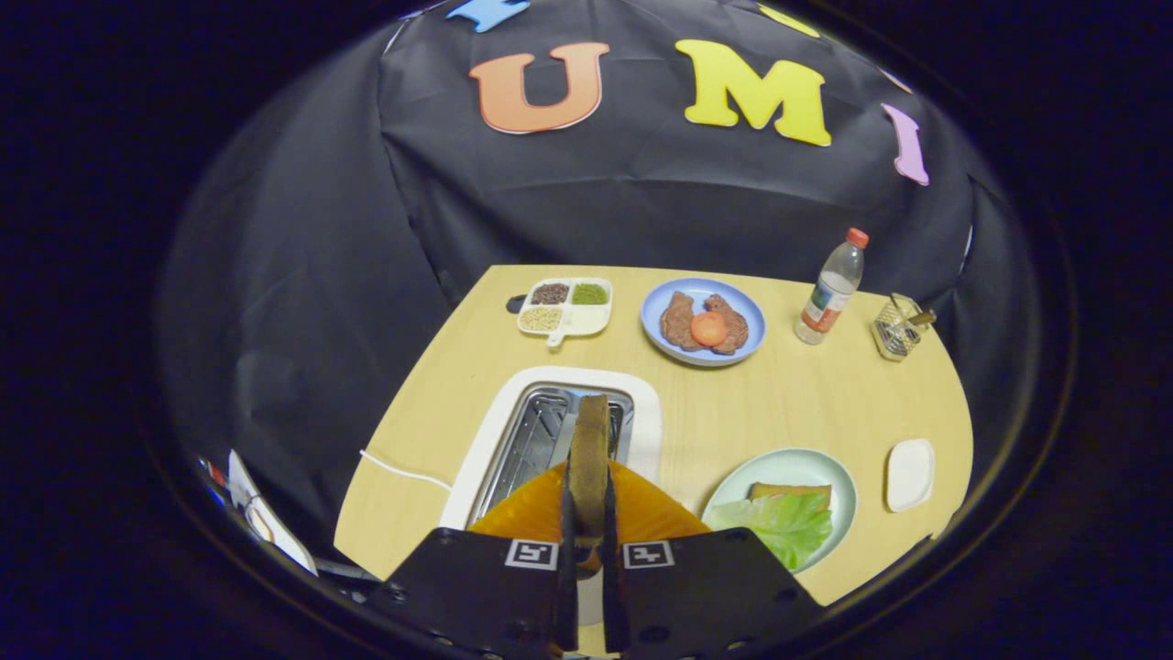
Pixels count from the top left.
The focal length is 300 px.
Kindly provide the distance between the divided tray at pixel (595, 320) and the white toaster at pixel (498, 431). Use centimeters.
It comes to 30.9 centimeters.
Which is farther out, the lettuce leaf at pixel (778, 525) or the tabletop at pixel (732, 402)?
The tabletop, I'd say.
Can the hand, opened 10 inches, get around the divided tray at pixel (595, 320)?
yep
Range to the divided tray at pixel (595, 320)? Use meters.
0.471 meters from the camera.
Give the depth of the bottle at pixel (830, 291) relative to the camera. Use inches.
That's 13.3 inches.
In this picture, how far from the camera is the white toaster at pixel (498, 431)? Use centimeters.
It's roughly 18.8 centimeters from the lens.
